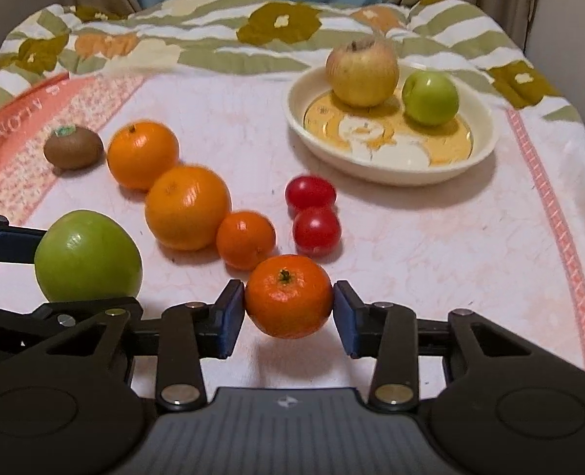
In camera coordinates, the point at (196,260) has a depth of 24 cm.
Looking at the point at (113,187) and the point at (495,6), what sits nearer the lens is the point at (113,187).
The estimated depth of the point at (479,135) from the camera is 29 cm.
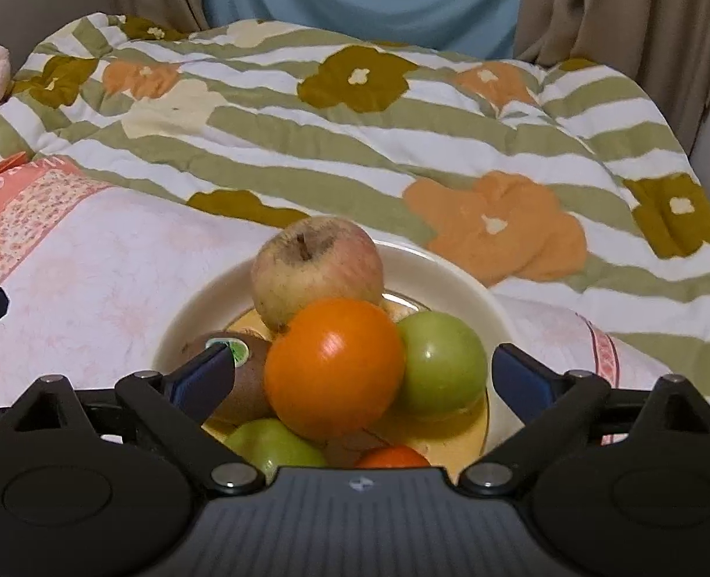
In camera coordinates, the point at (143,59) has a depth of 98 cm.
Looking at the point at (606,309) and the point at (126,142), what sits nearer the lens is the point at (606,309).
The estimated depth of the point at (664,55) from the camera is 84 cm.
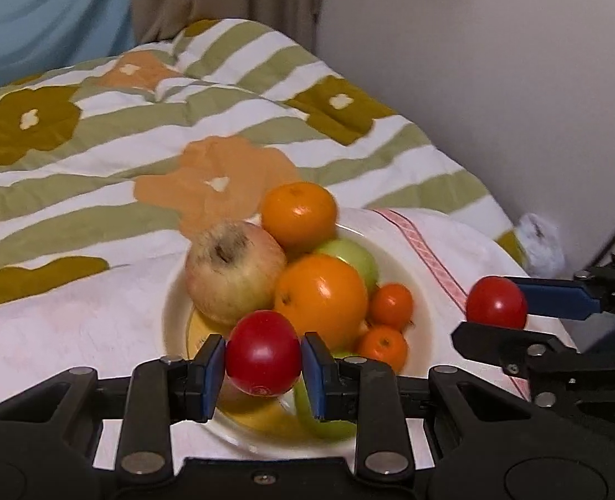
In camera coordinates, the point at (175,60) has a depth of 103 cm.
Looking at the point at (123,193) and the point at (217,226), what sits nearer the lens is the point at (217,226).
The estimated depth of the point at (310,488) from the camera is 6 cm.
